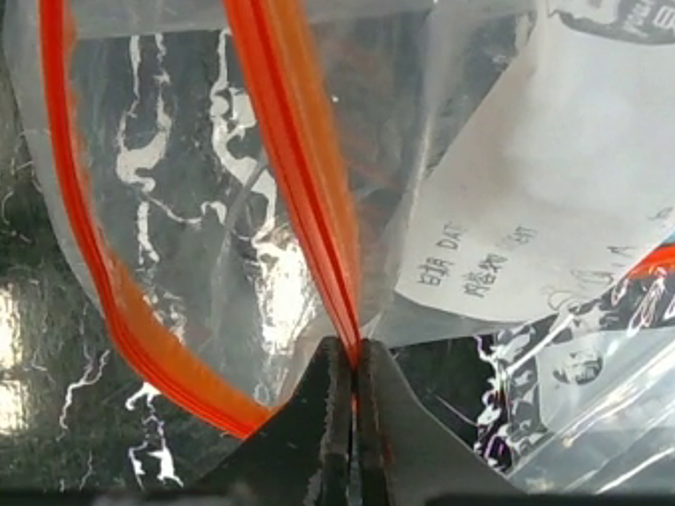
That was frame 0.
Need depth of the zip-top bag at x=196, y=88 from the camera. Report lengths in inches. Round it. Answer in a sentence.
The zip-top bag at x=196, y=88 sits 12 in from the camera.
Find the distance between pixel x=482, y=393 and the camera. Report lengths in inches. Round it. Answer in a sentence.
Pixel x=482, y=393 appears at a camera distance of 14 in.
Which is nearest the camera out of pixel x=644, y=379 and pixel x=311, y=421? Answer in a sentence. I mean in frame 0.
Comparing pixel x=644, y=379 with pixel x=311, y=421, the nearer to the camera is pixel x=311, y=421.
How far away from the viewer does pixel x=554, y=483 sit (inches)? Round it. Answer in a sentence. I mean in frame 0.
Pixel x=554, y=483 has a depth from the camera of 15 in.
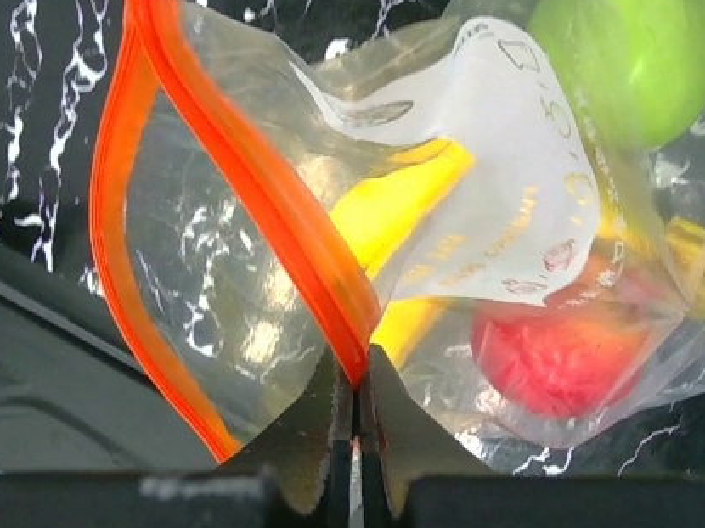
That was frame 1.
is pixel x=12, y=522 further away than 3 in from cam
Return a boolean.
False
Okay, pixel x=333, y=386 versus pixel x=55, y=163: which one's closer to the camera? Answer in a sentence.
Measured from the camera, the closer of pixel x=333, y=386 and pixel x=55, y=163 is pixel x=333, y=386.
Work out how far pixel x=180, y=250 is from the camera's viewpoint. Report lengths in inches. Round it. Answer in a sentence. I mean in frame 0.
Pixel x=180, y=250 has a depth from the camera of 13 in.
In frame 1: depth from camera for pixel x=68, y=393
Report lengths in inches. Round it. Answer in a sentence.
Looking through the camera, pixel x=68, y=393 is about 18 in away.
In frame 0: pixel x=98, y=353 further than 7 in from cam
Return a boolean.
True
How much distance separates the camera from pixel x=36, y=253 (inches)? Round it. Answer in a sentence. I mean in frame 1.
Judging by eye, pixel x=36, y=253 is 17 in from the camera.
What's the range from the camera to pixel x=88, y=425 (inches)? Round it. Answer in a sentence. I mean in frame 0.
Relative to the camera, pixel x=88, y=425 sits at a depth of 14 in.
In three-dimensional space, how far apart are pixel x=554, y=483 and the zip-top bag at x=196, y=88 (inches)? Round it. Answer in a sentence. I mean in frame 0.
Pixel x=554, y=483 and the zip-top bag at x=196, y=88 are 10 in apart.
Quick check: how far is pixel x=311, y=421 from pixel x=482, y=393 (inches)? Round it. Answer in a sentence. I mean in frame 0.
The direct distance between pixel x=311, y=421 and pixel x=482, y=393 works out to 11 in.
